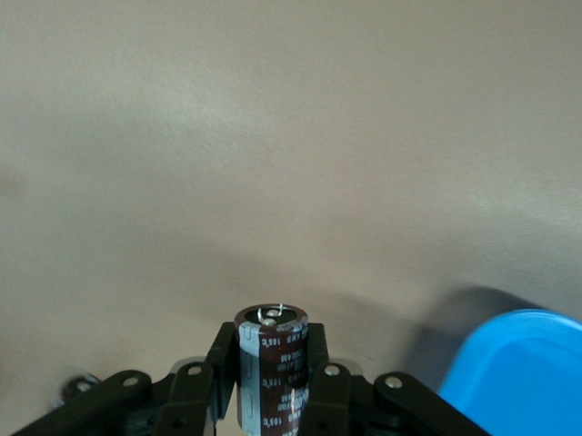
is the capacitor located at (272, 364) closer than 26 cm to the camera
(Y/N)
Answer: Y
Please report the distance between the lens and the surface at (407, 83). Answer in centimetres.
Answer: 20.3 cm, roughly.
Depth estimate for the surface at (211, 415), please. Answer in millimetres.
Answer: It's roughly 103 mm from the lens.
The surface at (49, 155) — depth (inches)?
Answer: Roughly 9.6 in.
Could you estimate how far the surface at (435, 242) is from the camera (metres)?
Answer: Roughly 0.210 m from the viewpoint.
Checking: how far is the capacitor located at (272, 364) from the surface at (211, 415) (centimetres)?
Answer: Close to 3.0 cm.
